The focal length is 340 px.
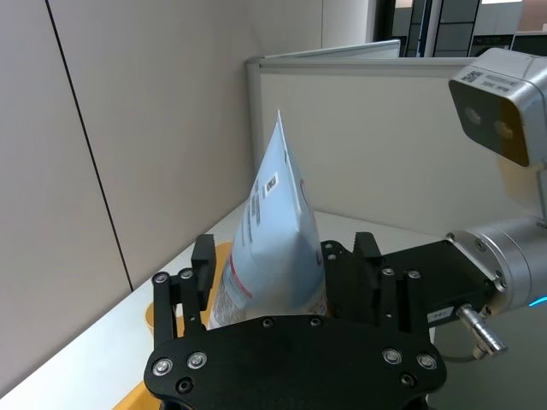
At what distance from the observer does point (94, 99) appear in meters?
0.478

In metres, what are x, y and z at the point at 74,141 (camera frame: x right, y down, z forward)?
(-0.279, -0.091, 0.470)

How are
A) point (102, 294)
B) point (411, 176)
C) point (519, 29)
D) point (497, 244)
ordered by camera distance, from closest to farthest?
point (497, 244)
point (102, 294)
point (411, 176)
point (519, 29)

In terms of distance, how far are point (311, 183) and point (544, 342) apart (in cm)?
87.4

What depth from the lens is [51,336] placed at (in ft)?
1.653

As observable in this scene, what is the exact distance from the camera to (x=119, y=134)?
535mm

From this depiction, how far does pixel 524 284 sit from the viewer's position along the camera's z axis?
0.185m

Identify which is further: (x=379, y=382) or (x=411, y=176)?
(x=411, y=176)

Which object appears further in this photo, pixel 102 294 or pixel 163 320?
pixel 102 294

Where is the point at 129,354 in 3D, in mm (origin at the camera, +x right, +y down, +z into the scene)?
(-215, 223, 503)

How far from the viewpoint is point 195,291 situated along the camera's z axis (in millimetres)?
159

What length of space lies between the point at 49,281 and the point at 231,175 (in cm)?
47.9

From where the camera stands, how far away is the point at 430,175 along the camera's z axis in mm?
705

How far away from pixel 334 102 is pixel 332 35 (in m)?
0.647

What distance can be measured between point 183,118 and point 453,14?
9.504 ft

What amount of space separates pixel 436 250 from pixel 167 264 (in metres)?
0.600

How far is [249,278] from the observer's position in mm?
157

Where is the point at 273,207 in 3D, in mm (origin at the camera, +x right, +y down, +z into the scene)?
(1, 0, 151)

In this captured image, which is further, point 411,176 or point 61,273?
point 411,176

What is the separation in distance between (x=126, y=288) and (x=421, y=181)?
0.635 metres

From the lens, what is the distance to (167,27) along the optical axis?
0.562 meters

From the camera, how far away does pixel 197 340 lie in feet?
0.428

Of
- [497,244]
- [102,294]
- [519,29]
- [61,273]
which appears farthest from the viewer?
[519,29]
